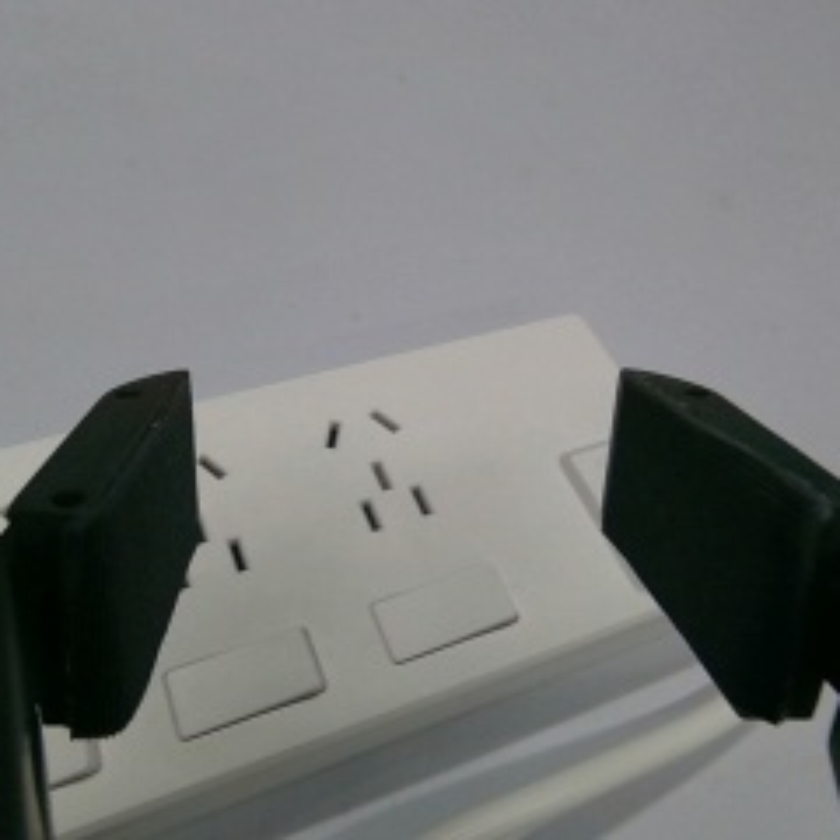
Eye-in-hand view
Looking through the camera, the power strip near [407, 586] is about 167 mm away.
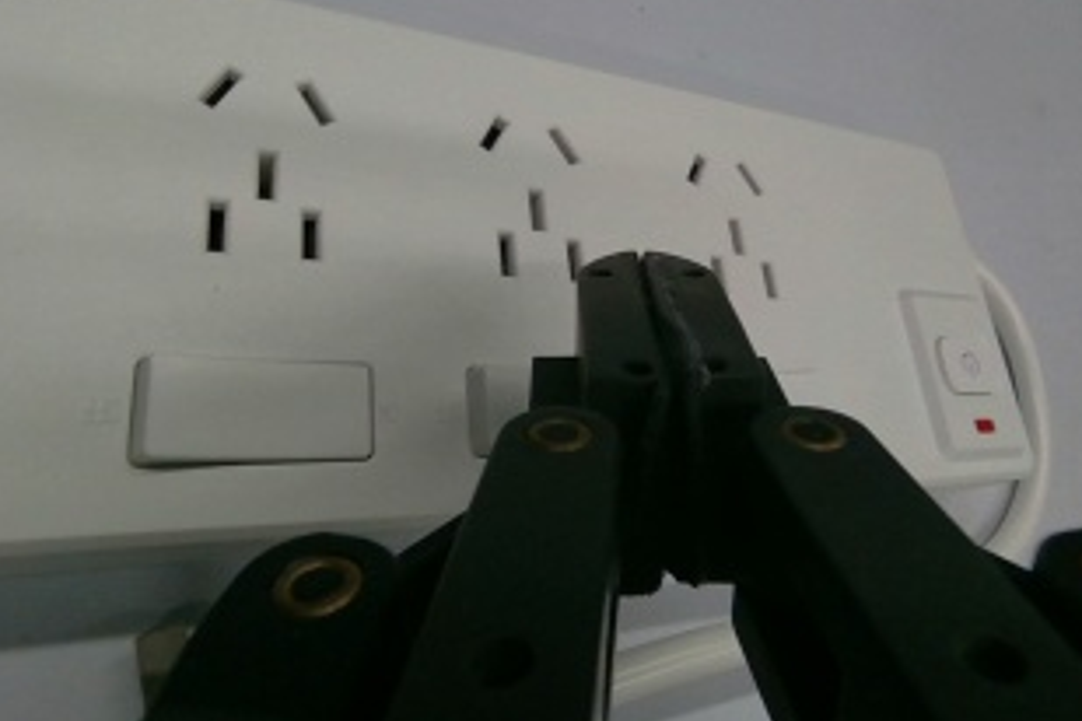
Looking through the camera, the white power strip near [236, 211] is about 110 mm away.
